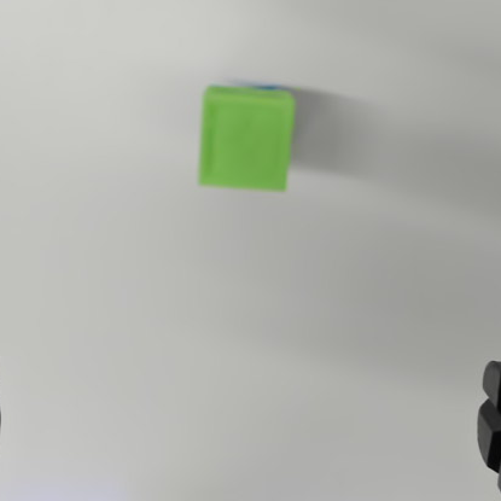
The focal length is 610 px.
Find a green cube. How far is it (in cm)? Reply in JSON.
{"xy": [246, 121], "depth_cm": 35.8}
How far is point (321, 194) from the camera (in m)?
0.477
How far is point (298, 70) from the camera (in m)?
0.450
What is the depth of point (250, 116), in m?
0.357
